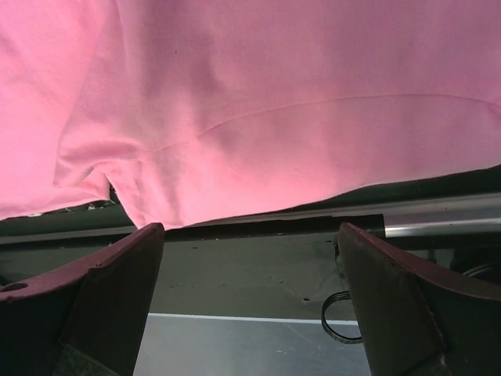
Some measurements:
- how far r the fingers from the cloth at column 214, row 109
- 63 mm
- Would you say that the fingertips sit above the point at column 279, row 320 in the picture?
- yes
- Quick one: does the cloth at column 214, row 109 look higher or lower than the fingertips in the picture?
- higher
